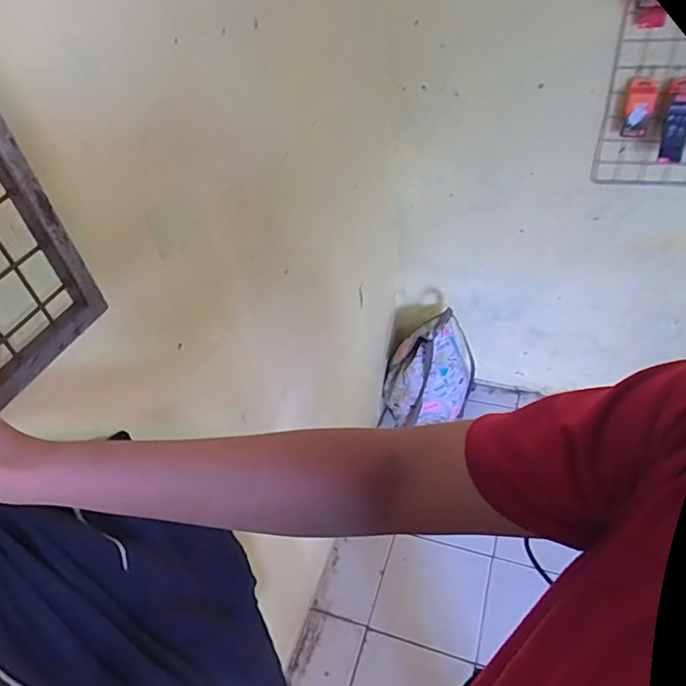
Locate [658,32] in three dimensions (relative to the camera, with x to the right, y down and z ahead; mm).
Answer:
(731, -719, 1244)

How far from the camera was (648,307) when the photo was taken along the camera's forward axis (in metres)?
1.682

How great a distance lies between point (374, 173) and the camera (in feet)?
5.177

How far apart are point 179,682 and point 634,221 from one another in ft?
4.991

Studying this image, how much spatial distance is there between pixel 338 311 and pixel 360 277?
142 millimetres

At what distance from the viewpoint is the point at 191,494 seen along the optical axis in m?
0.352

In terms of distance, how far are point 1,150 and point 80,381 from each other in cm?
27.8

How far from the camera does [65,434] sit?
24.17 inches

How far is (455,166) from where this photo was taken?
1.605 metres

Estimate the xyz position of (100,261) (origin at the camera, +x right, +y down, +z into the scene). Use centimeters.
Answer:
(-28.5, -9.6, 63.2)

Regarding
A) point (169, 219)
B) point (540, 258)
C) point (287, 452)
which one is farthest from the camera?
point (540, 258)

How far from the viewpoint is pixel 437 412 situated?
73.59 inches

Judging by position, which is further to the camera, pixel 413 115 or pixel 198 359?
pixel 413 115

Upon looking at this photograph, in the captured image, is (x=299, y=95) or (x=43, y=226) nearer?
(x=43, y=226)

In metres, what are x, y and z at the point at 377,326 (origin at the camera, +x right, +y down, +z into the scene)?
(0.122, -0.060, 1.922)

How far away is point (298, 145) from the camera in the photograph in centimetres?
136.3

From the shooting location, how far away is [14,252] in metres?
0.518

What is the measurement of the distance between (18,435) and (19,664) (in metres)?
0.327

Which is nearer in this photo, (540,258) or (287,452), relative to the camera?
(287,452)

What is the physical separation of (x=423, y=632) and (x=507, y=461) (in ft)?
4.385

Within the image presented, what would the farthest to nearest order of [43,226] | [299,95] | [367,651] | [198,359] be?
[367,651] → [299,95] → [198,359] → [43,226]

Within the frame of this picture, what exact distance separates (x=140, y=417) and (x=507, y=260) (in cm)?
135.4

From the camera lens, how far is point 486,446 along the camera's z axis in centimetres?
33.7
